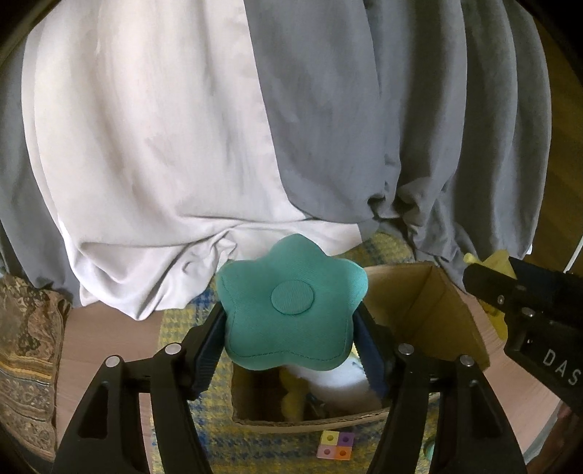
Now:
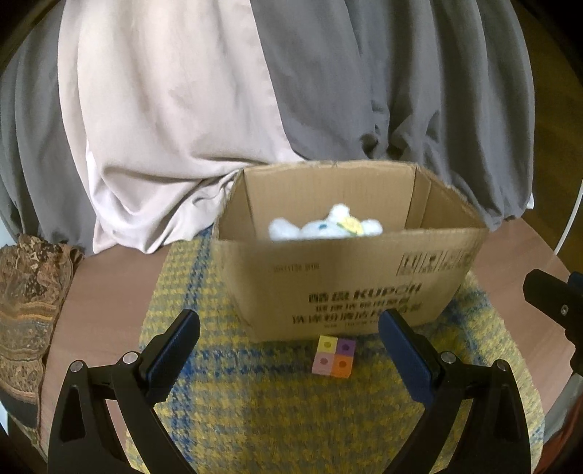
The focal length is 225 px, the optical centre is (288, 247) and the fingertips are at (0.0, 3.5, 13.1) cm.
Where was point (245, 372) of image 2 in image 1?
[257, 457]
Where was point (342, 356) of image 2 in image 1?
[343, 446]
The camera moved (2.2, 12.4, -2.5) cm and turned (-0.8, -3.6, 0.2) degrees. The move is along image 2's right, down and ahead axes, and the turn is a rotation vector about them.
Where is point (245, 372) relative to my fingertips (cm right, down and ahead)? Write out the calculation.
Same point in image 1: (257, 457)
Lens distortion: too large to triangulate
Depth by eye ≈ 21.6 cm
Right of the camera ≈ -4.7 cm
Down from the camera ≈ 13.7 cm
From the fingertips = (right, down, depth) − fingertips = (-4.7, 13.7, 21.6) − (0.0, 3.5, 13.1) = (-4.7, 10.2, 8.5) cm
Between the fingers? no
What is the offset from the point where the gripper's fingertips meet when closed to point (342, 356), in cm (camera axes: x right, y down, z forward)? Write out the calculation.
Same point in image 1: (343, 446)
Lens distortion: too large to triangulate
Depth by eye ≈ 20.6 cm
Right of the camera ≈ 5.6 cm
Down from the camera ≈ 11.1 cm
From the fingertips = (right, down, depth) − fingertips = (5.6, 11.1, 20.6) − (0.0, 3.5, 13.1) = (5.6, 7.6, 7.5) cm
Between the fingers? no
